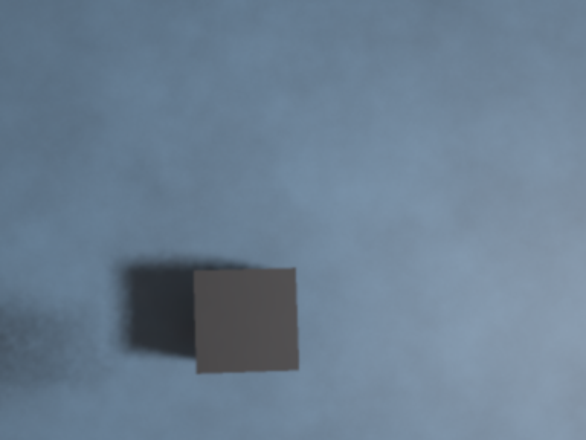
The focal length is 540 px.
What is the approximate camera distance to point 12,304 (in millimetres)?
257

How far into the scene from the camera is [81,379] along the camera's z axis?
256 mm

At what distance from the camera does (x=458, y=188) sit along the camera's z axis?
28.6 cm

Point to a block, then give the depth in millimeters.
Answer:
[246, 321], 225 millimeters

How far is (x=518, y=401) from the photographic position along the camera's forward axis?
27.4 centimetres

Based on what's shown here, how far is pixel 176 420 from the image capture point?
0.257 m
